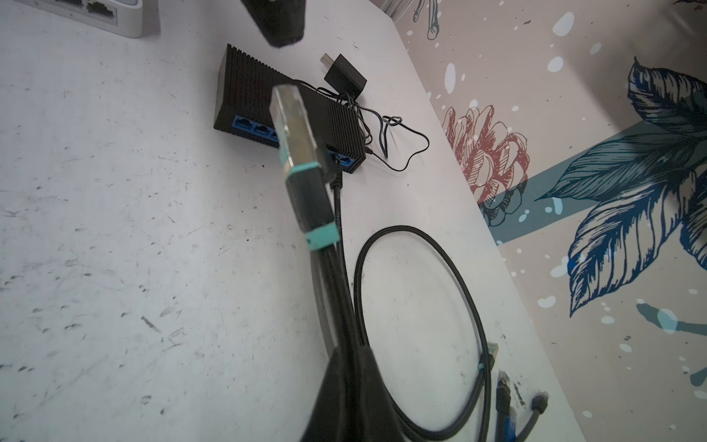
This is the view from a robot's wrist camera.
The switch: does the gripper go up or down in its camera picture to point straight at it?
Up.
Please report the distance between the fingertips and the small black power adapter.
0.315 m.
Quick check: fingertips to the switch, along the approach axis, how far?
0.162 m.
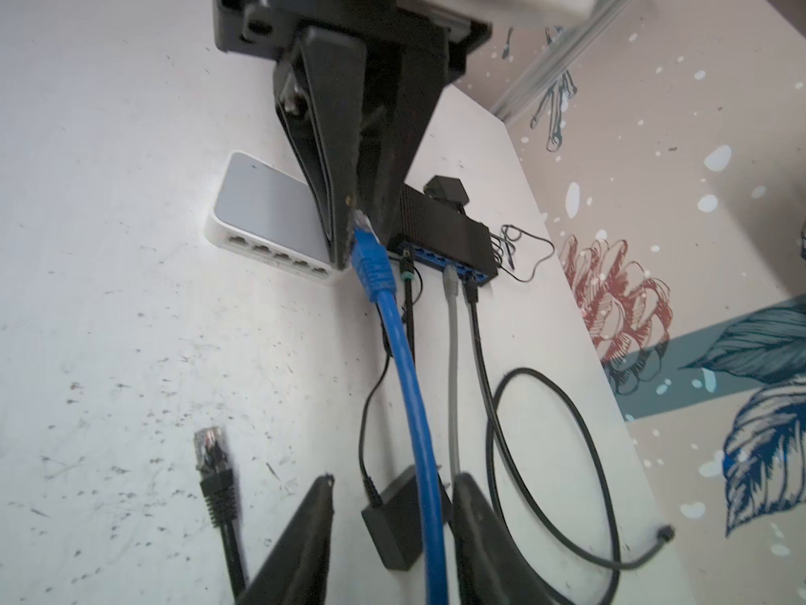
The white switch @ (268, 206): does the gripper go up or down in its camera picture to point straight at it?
Up.
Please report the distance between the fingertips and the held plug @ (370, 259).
0.076 m.
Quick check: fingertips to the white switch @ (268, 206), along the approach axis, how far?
0.186 m.
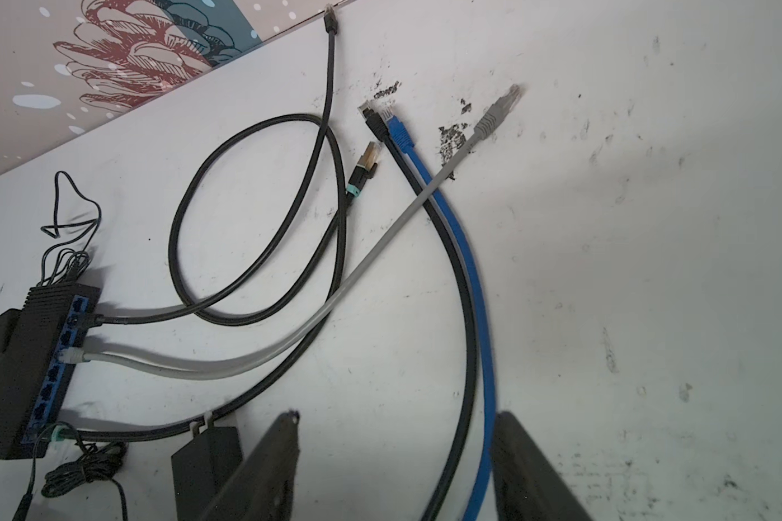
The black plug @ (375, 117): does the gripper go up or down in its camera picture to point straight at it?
Up.
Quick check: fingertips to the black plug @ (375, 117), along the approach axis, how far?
0.256 m.
